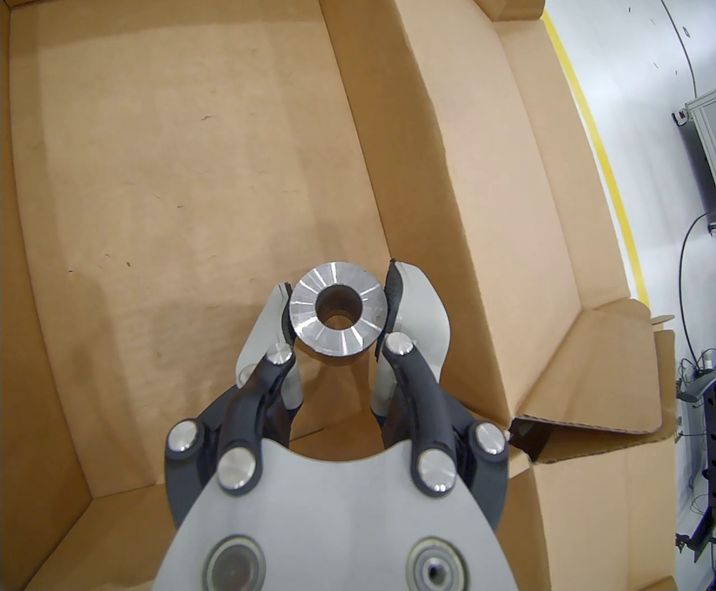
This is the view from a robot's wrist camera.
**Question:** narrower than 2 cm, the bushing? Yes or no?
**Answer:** no

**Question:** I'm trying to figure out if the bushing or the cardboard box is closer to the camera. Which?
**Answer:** the bushing

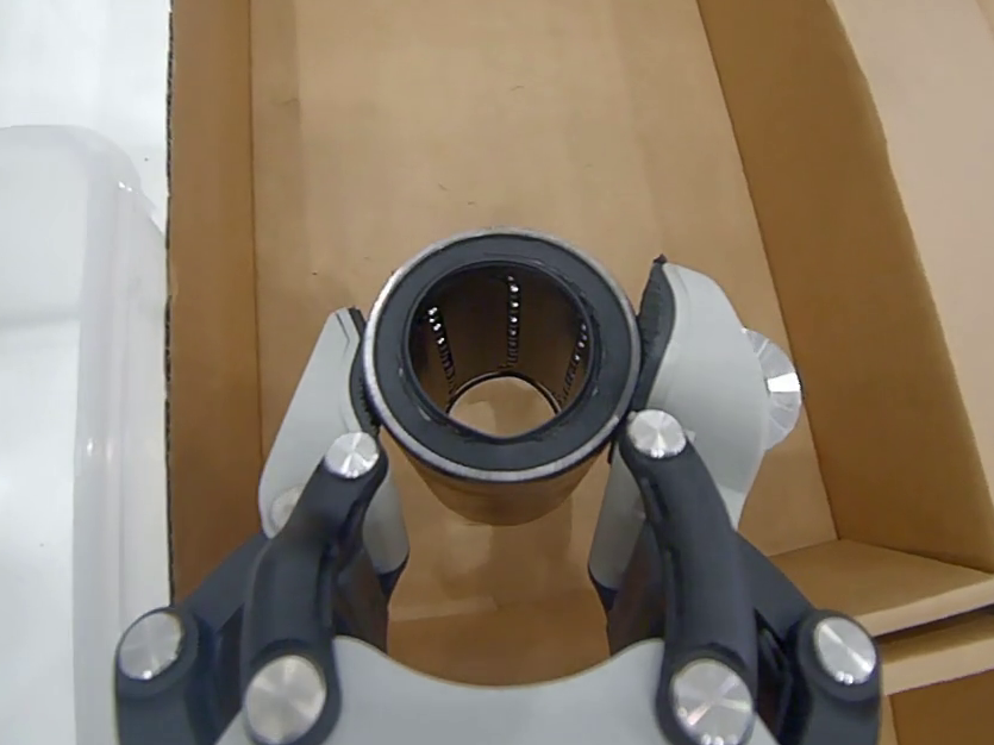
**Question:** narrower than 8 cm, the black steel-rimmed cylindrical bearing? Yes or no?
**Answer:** yes

